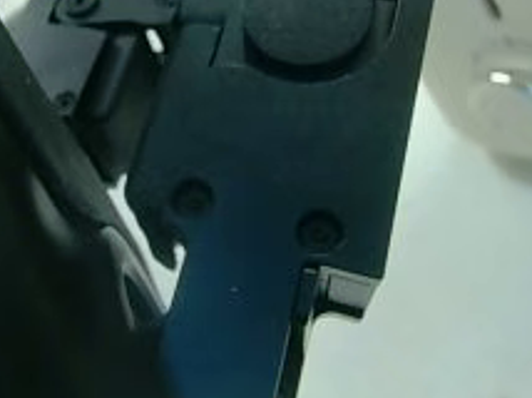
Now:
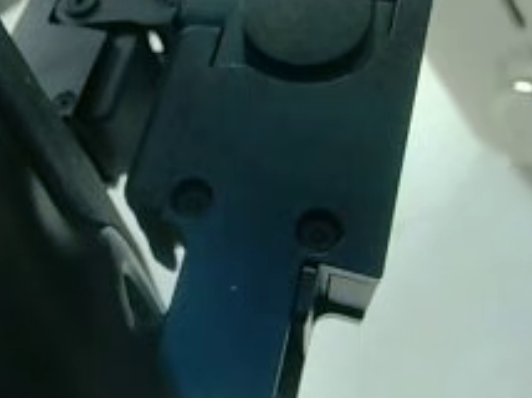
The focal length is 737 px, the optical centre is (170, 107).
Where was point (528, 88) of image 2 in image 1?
[504, 79]
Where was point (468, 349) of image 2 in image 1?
[449, 341]
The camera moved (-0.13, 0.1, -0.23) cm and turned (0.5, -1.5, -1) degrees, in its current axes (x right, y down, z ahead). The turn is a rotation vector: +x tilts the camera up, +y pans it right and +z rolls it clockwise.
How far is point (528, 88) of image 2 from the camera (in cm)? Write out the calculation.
Same point in image 1: (504, 79)
Lens distortion: small
Without the rotation = (504, 79) rotated by (-0.5, 1.5, 1) degrees = (528, 91)
Shift in y = 91 - 88 = 3 px, too small to triangulate
Depth by eye ≈ 20.7 cm
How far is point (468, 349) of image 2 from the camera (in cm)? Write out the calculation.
Same point in image 1: (449, 341)
Lens distortion: small
Without the rotation = (449, 341) rotated by (-0.5, 1.5, 1) degrees = (468, 356)
Shift in y = 356 - 349 = 7 px, too small to triangulate
Depth by eye ≈ 22.7 cm
